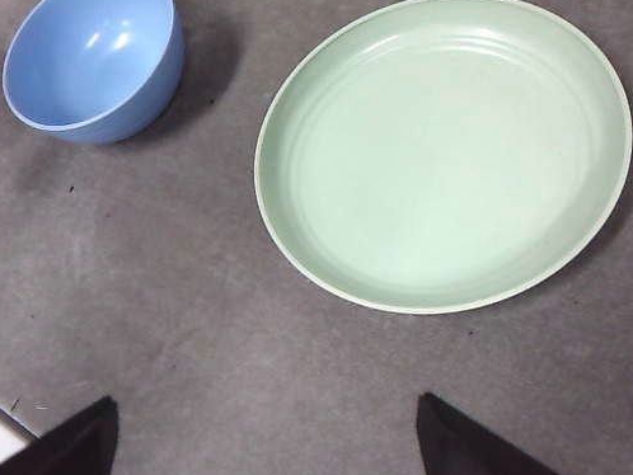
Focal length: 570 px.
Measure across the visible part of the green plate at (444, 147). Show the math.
Physical size ≈ 19.8 cm
Opposite edges: (256, 153), (629, 153)
Apparent size = 629 − 256 = 373 px
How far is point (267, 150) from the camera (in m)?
0.35
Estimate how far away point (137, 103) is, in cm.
37.5
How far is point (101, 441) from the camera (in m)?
0.11
